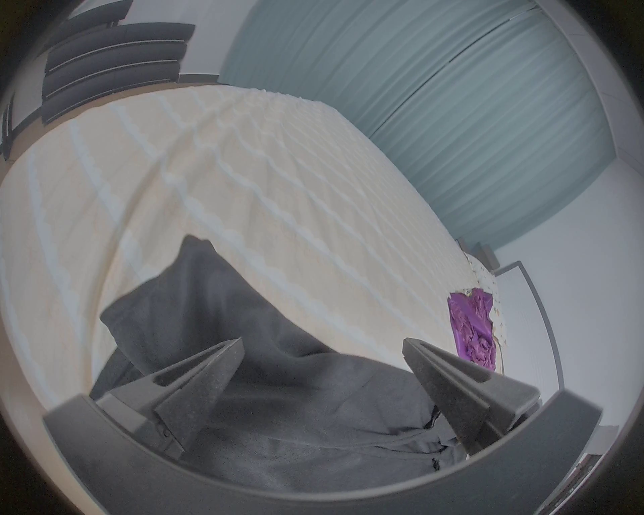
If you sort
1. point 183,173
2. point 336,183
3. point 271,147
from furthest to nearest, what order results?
point 336,183
point 271,147
point 183,173

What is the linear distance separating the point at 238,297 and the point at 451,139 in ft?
5.42

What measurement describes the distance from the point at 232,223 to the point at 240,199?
0.127 ft

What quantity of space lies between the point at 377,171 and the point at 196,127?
0.60m

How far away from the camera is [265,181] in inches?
8.93

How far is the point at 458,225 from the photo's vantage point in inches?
55.82

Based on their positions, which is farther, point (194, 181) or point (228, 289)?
point (194, 181)

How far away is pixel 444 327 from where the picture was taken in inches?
14.47

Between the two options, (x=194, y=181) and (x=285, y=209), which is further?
(x=285, y=209)

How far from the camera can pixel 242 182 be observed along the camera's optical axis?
0.20m

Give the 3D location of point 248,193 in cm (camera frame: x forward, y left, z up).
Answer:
(19.8, 9.0, 7.8)

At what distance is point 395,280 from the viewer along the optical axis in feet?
1.01

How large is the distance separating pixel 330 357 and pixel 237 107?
474 mm

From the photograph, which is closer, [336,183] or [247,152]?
[247,152]

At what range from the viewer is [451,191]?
4.060ft

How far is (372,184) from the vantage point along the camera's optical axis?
19.17 inches

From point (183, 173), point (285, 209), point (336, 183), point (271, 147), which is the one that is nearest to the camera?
point (183, 173)

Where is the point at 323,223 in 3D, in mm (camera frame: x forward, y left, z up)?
(257, -4, 51)

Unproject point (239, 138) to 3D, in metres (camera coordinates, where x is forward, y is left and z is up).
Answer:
(0.238, 0.135, 0.197)

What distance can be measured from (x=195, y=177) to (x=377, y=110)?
4.763 feet

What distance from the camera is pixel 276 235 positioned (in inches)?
7.75

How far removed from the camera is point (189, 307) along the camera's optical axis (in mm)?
109

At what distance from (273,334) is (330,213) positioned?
0.662 ft
